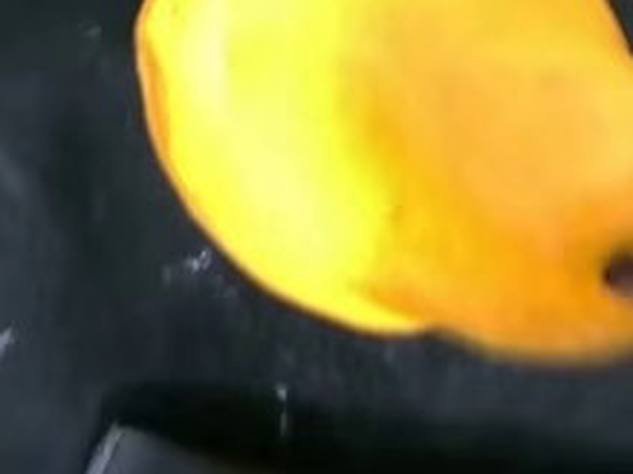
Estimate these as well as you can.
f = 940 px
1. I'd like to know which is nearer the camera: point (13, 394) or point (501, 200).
Point (501, 200)
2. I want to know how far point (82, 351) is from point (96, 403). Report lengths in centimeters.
1.0 centimeters
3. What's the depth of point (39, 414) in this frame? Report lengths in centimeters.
16.2 centimeters
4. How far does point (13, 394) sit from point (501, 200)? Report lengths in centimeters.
10.5 centimeters
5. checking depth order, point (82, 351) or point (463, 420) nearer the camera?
Point (82, 351)
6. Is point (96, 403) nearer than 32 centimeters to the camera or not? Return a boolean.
True
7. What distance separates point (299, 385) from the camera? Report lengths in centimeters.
17.9 centimeters
